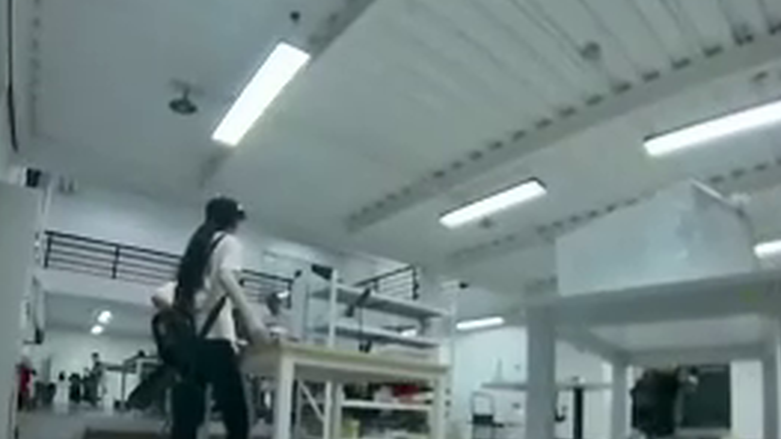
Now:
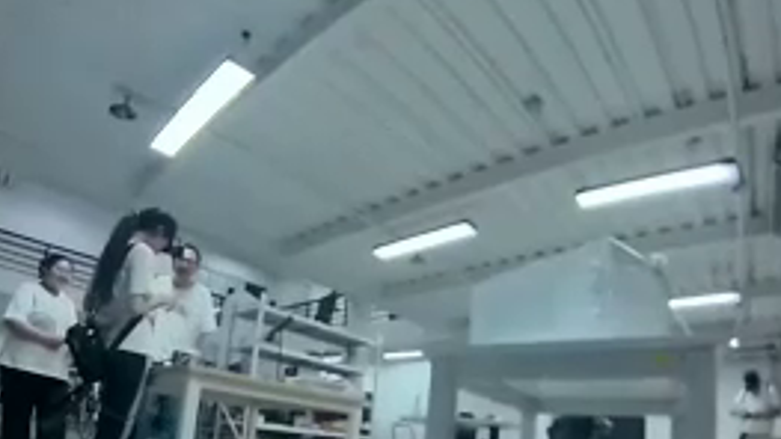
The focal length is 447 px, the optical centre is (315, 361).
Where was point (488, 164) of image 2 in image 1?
[551, 119]
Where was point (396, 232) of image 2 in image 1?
[463, 198]
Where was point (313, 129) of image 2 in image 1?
[370, 102]
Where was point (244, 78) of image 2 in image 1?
[299, 59]
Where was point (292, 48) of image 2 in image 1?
[343, 24]
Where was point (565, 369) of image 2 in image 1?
[660, 313]
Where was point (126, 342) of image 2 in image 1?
[211, 329]
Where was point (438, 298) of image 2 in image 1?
[510, 261]
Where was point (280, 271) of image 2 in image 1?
[347, 249]
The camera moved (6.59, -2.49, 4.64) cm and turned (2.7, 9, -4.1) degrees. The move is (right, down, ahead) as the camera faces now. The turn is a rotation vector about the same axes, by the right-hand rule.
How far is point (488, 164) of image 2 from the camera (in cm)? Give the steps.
In image 1: (551, 119)
Lens distortion: too large to triangulate
Depth ~ 323.2 cm
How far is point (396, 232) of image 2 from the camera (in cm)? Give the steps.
In image 1: (463, 198)
Lens distortion: too large to triangulate
Depth ~ 421.9 cm
